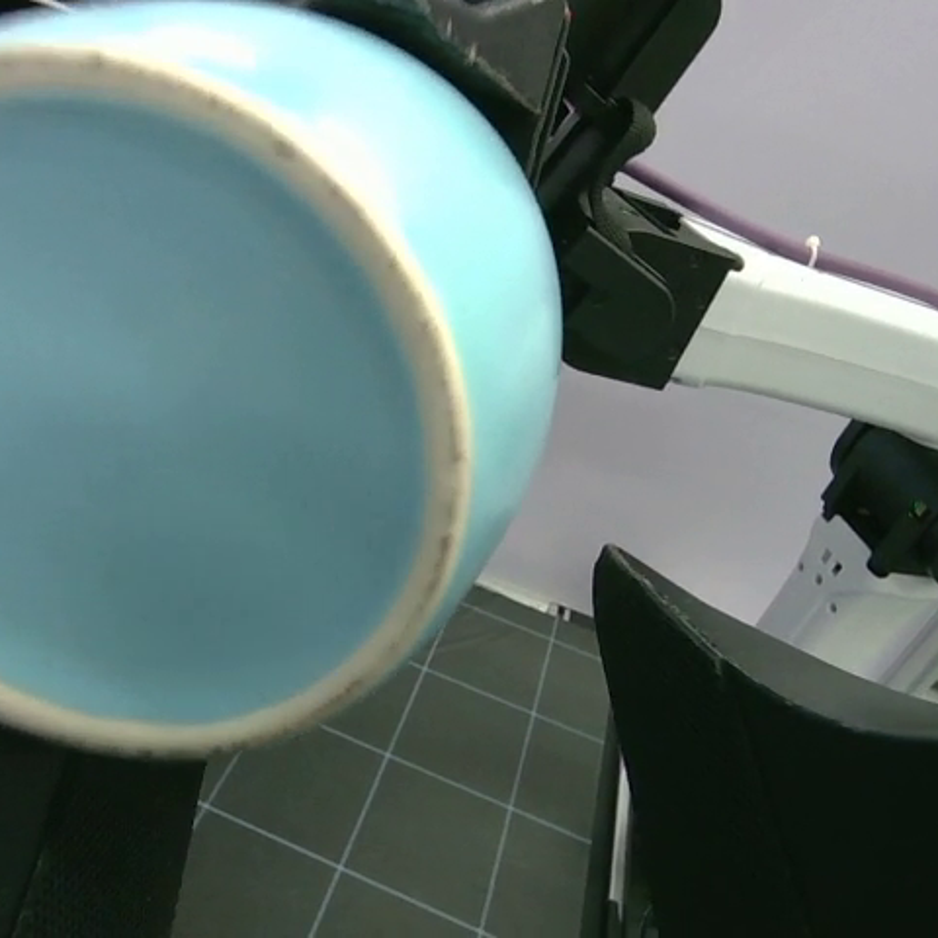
Q1. In the left-right direction, how far is the light-blue mug at [182, 327] from the fingers in cm?
A1. Left 1.5 centimeters

Q2. Please report the distance between the lens and the light-blue mug at [182, 327].
Options: 9.8 centimeters | 5.6 centimeters | 17.0 centimeters
A2. 5.6 centimeters

